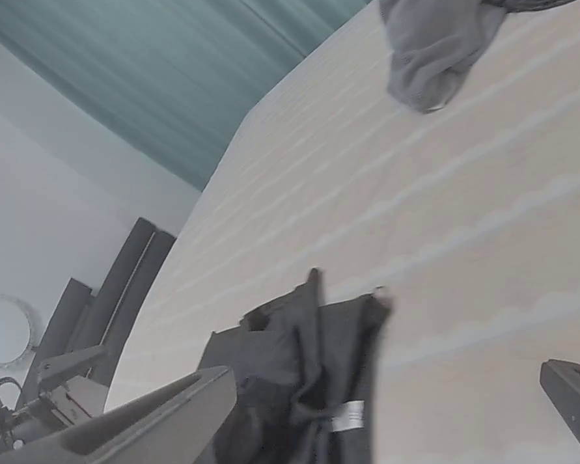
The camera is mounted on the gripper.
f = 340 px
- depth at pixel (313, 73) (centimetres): 101.4
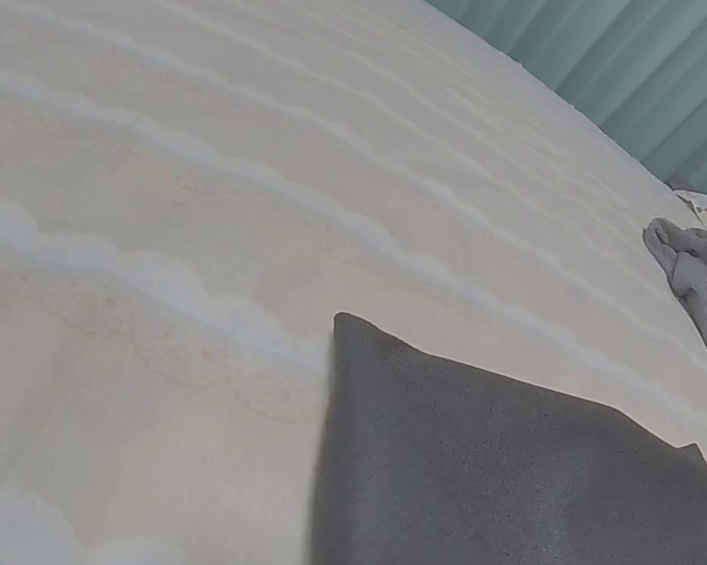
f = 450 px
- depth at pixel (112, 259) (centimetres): 13.5
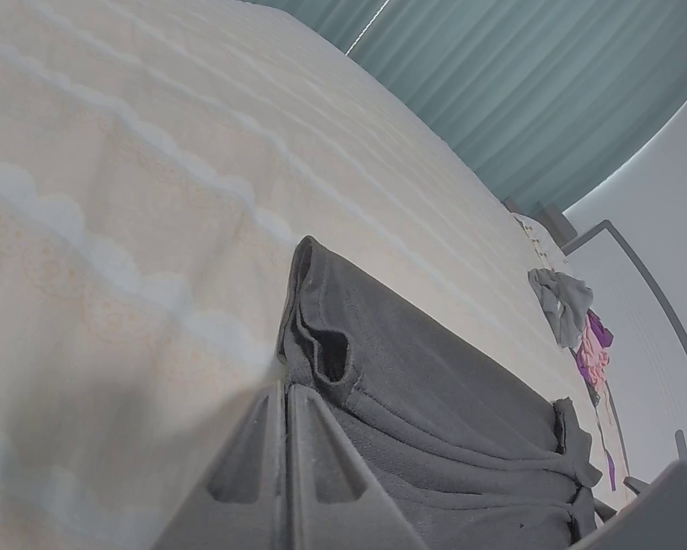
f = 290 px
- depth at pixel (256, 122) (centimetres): 20.8
